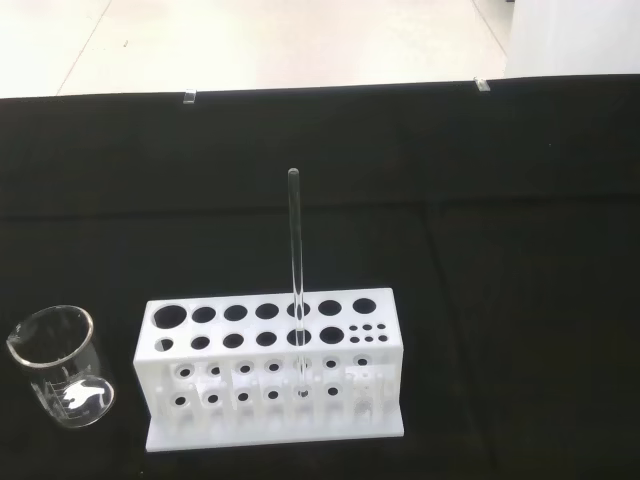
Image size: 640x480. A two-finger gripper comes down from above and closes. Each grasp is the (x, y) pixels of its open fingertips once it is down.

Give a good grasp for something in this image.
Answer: [[7, 380], [111, 333]]

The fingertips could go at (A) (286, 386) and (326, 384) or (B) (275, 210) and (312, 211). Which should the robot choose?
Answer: B

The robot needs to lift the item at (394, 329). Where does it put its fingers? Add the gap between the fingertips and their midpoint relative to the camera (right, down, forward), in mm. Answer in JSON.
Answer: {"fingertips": [[280, 247], [284, 177]], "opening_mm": 85, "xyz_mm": [-30, -23, 459]}

